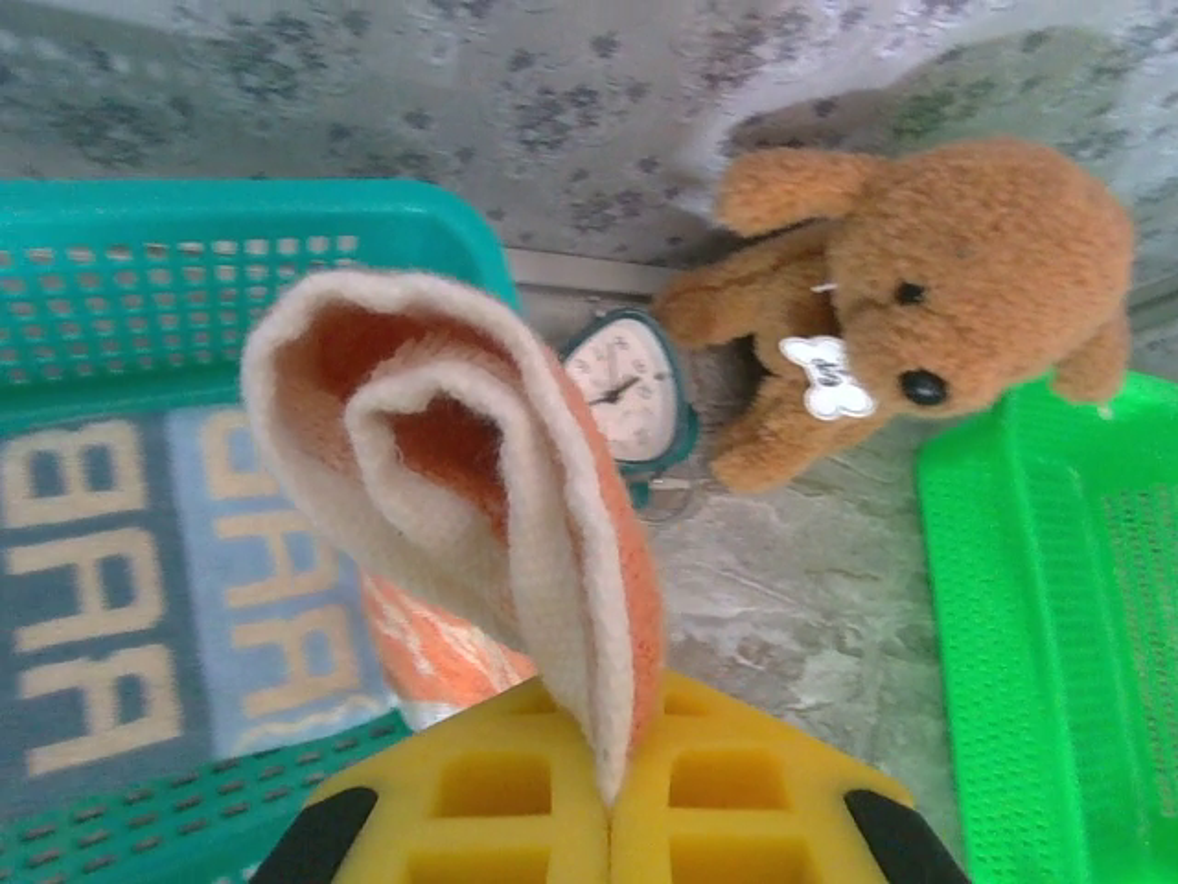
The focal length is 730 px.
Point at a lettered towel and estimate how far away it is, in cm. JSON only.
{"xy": [111, 608], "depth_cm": 24.6}
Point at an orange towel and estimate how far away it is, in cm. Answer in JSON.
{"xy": [461, 498], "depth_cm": 8.2}
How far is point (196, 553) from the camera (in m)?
0.261
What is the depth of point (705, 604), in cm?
41.0
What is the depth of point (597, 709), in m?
0.068
